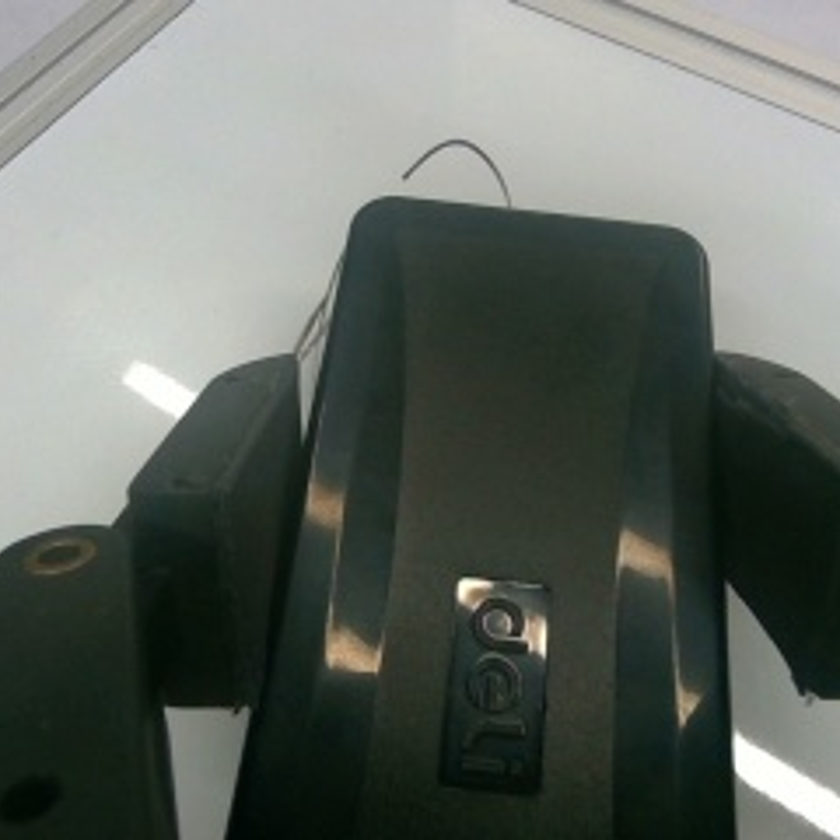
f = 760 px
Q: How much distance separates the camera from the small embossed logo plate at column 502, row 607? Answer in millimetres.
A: Roughly 77 millimetres from the viewpoint.
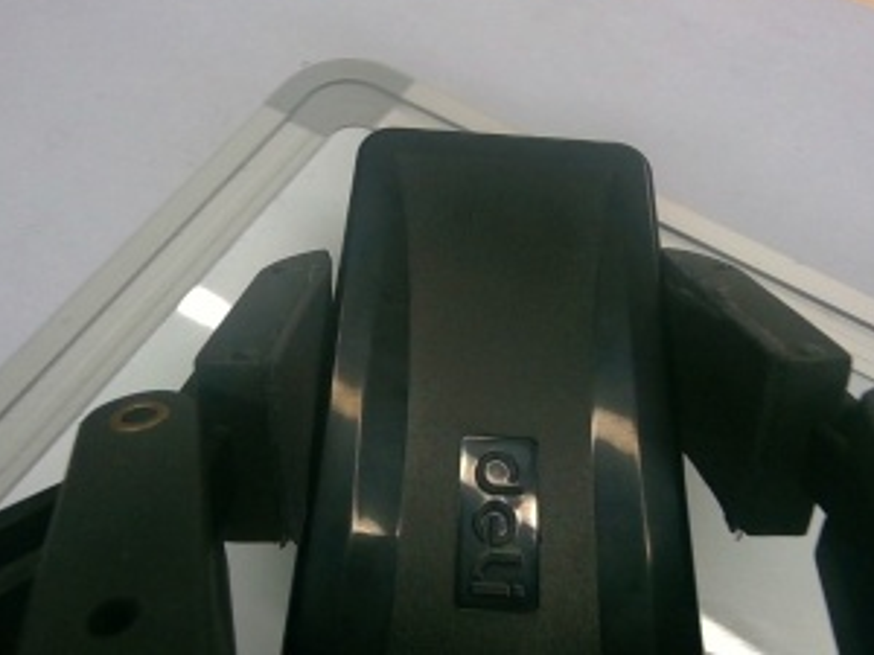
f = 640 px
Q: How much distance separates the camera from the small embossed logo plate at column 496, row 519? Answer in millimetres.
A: Roughly 74 millimetres from the viewpoint.
